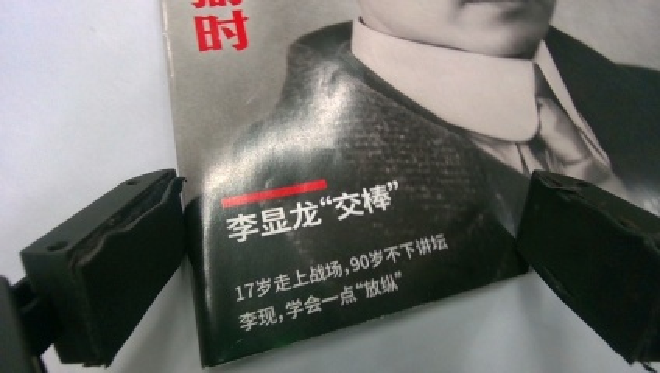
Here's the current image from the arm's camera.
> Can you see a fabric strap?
no
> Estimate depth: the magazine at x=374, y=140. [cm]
10.0 centimeters
